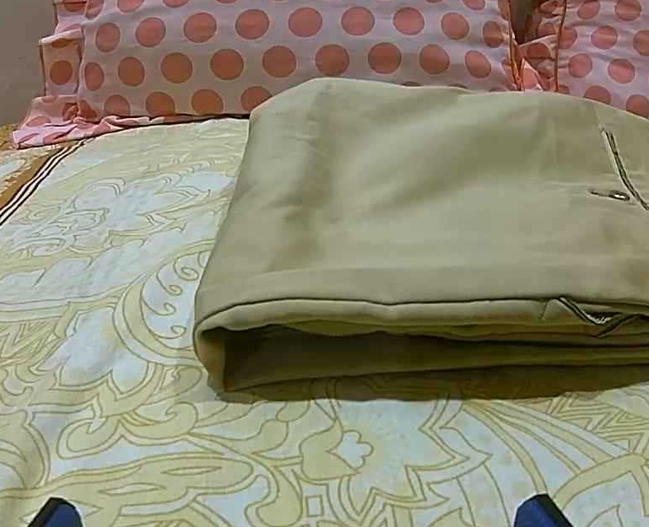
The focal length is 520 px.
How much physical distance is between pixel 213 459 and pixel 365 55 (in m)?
0.39

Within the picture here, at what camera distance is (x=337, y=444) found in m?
0.13

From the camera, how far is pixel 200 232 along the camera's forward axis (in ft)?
0.79

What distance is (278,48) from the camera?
429 mm

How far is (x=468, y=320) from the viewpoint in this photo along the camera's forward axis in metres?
0.14

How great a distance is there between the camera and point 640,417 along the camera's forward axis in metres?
0.14

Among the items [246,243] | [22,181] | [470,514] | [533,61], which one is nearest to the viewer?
[470,514]

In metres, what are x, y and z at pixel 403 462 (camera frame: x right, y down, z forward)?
(0.021, 0.052, 0.128)

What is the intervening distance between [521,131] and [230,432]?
0.749 feet

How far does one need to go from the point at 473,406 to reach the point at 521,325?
0.093 ft

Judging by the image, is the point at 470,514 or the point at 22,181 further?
the point at 22,181

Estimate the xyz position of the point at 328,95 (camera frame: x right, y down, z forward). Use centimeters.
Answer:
(0.3, -9.7, 28.9)

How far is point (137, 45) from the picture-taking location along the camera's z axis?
0.42 metres

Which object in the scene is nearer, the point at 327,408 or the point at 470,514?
the point at 470,514

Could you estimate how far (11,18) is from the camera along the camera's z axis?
51.4cm

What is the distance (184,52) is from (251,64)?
6.1 cm

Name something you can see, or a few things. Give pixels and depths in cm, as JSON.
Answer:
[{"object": "yellow patterned bed sheet", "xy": [219, 505], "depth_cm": 11.4}]

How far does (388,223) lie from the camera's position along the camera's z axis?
0.674 ft
